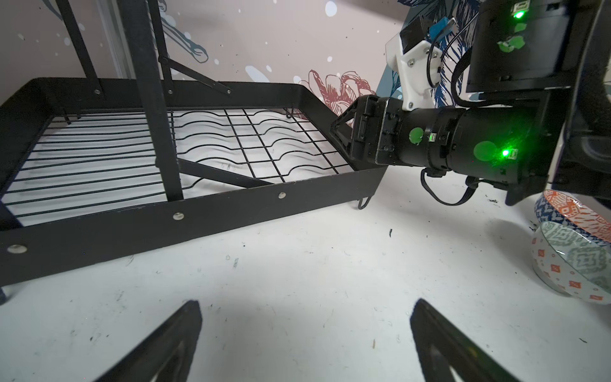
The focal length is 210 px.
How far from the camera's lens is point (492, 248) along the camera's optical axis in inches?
13.92

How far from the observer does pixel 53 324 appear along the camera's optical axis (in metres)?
0.165

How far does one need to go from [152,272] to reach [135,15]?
196mm

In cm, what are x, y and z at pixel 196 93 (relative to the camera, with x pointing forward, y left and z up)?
(38.4, 19.3, 15.5)

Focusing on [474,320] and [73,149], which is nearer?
[474,320]

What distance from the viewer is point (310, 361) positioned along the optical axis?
7.42 inches

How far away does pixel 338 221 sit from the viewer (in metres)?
0.312

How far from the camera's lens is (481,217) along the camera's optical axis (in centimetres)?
40.7

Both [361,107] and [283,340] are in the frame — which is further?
[361,107]

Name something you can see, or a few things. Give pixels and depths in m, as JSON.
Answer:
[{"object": "rack", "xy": [198, 224], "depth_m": 0.214}]

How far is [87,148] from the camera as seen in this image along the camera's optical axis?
0.955ft

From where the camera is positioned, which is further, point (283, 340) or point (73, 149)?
point (73, 149)

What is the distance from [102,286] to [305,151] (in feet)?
0.970

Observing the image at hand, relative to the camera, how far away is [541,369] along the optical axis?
234mm

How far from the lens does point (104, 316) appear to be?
6.91 inches

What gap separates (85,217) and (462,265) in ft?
1.406

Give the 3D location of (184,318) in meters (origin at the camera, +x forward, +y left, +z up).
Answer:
(0.083, 0.046, -0.048)

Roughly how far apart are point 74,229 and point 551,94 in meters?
0.352
